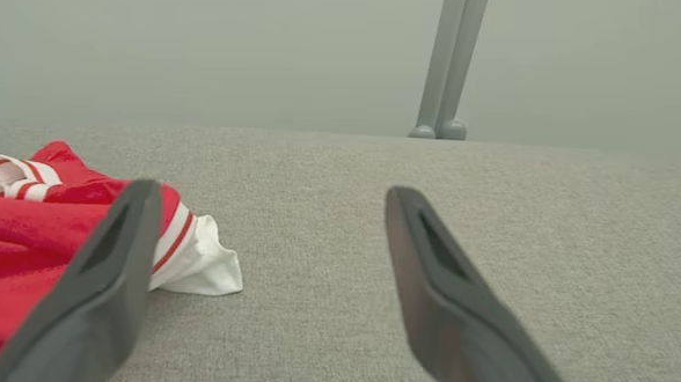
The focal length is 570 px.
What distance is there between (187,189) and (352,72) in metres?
0.457

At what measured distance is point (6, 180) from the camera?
28.1 cm

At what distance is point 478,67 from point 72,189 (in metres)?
0.698

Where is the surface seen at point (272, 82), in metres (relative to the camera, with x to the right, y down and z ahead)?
(-0.094, -0.151, 0.774)

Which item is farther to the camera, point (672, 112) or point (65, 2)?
point (672, 112)

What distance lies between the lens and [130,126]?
1.502 feet

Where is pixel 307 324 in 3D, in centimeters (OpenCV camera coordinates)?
(-1.7, 6.8, 28.9)

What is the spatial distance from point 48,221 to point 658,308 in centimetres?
32.7

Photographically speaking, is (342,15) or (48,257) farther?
(342,15)

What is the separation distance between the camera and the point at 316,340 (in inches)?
11.06

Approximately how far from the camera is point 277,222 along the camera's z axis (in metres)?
0.358

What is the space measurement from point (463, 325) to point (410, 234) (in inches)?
0.75

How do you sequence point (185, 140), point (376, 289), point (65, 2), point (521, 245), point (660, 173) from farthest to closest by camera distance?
1. point (65, 2)
2. point (660, 173)
3. point (185, 140)
4. point (521, 245)
5. point (376, 289)

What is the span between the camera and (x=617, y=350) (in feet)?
1.019

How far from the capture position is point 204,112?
77.6 centimetres

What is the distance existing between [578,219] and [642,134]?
60.8 cm

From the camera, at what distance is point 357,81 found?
0.795 metres

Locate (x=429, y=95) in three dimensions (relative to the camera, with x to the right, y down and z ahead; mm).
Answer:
(124, -137, 830)

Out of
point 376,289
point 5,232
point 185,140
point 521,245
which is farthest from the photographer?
point 185,140

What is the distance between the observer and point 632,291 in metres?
0.353

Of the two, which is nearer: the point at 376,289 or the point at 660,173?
the point at 376,289

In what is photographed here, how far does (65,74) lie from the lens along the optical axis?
0.711 m

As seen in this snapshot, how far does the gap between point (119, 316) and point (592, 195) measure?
438 millimetres
